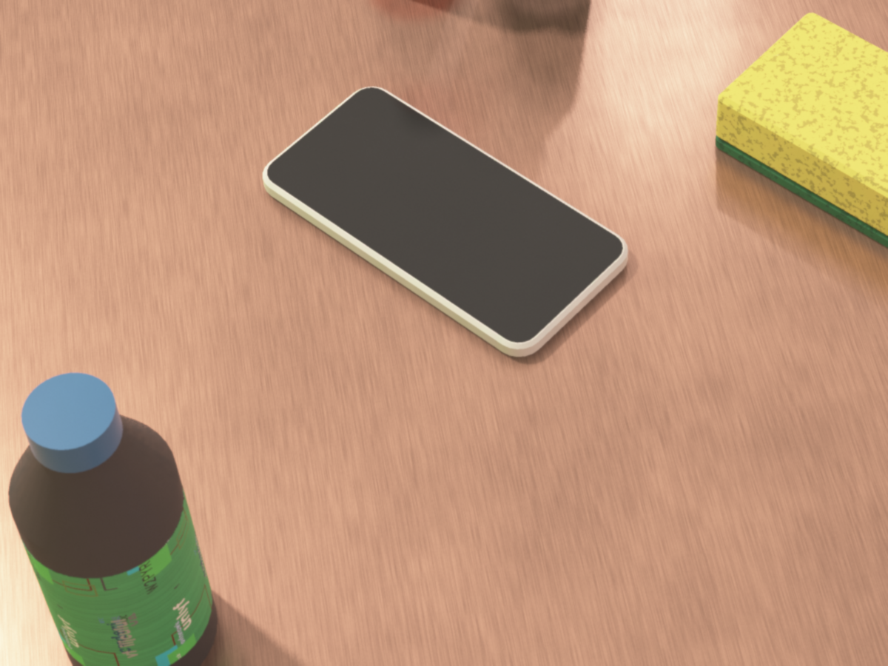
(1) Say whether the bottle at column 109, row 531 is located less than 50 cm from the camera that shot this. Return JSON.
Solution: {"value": false}
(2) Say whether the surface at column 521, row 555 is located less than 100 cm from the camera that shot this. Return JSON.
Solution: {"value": true}
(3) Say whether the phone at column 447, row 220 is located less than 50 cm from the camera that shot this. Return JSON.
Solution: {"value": false}
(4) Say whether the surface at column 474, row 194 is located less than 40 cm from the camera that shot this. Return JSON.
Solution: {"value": false}
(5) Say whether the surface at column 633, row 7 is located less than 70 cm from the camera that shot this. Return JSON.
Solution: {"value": false}
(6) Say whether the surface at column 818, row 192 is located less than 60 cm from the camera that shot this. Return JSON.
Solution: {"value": false}
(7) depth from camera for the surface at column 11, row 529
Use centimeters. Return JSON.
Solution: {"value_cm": 82.1}
